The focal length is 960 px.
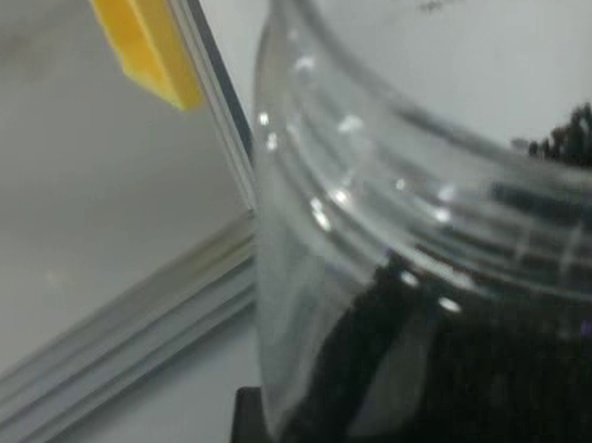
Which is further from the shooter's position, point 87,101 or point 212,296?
point 87,101

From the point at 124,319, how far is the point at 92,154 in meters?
0.46

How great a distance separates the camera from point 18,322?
1081 mm

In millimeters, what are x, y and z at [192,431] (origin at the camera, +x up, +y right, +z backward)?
(-190, -93, -867)

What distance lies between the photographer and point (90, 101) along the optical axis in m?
1.46

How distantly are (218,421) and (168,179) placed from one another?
43.8cm

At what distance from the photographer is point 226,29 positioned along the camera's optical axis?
0.67m

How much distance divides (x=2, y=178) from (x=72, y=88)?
0.737 feet

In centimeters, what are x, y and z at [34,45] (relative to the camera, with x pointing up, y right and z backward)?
(30.7, -45.6, -168.6)

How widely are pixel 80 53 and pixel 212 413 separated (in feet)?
2.97

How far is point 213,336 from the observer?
966mm

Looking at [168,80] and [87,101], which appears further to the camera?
[87,101]

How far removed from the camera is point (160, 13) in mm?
858

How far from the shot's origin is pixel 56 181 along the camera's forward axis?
1301 millimetres

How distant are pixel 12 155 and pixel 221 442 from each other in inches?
27.88

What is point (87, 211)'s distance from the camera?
1.22m

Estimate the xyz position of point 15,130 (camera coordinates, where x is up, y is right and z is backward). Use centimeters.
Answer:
(13.8, -42.4, -145.3)

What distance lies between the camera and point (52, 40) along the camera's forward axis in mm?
1682

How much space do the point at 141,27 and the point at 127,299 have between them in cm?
26.4

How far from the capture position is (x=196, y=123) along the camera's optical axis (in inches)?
51.69
